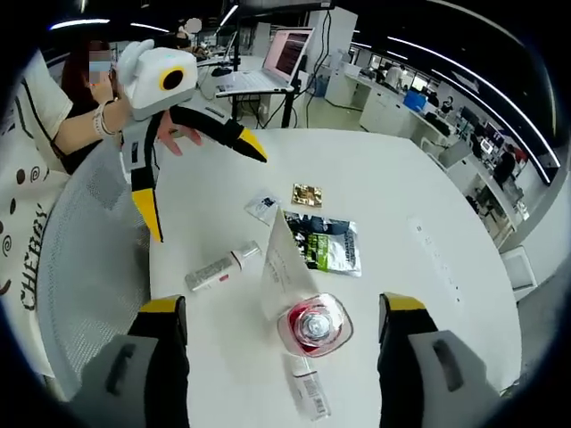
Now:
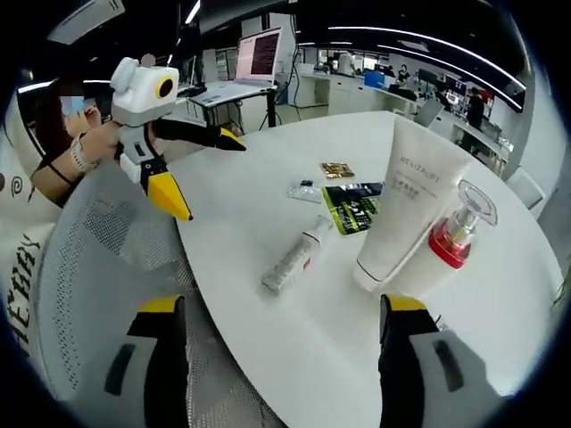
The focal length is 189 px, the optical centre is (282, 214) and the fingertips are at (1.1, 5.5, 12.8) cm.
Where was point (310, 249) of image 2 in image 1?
[229, 267]
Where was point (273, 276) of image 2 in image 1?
[193, 279]
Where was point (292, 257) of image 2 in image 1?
[212, 269]
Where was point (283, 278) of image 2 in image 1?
[199, 283]
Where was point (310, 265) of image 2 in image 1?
[227, 280]
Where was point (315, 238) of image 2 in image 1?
[237, 260]
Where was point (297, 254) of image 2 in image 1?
[217, 268]
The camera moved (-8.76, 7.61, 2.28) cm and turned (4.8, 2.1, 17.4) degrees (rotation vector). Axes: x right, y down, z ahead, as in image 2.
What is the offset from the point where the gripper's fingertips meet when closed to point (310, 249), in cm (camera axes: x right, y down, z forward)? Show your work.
Match in image 1: (229, 267)
Lens distortion: small
Without the rotation = (229, 267) rotated by (-4.8, -2.1, -17.4) degrees = (241, 300)
Disparity in x = 241 - 310 = -69 px
Pixels from centre = 241 - 282 = -41 px
Depth = (focal length * move right - pixels from centre * move ahead) / disparity = (189 * (-8.76) - (-41) * 2.28) / (-69) = (-1655.64 - (-93.48)) / (-69) = -1562.16 / (-69) = 22.6 cm
Right of the camera = (x - centre x) * depth / focal length = (310 - 282) * 22.6 / 189 = 3.3 cm
Down from the camera = (y - centre y) * depth / focal length = (249 - 214) * 22.6 / 189 = 4.2 cm
Offset = (right, down, depth) - fingertips = (3.3, 4.2, 22.6) - (1.1, 5.5, 12.8) = (2.2, -1.3, 9.8) cm
Between the fingers? no
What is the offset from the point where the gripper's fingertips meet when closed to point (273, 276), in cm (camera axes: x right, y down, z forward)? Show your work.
Match in image 1: (193, 279)
Lens distortion: too large to triangulate
Depth by eye: about 19.4 cm
Right of the camera: about -1.0 cm
Down from the camera: about 6.7 cm
Offset = (right, down, depth) - fingertips = (-1.0, 6.7, 19.4) - (1.1, 5.5, 12.8) = (-2.1, 1.2, 6.6) cm
Between the fingers? no
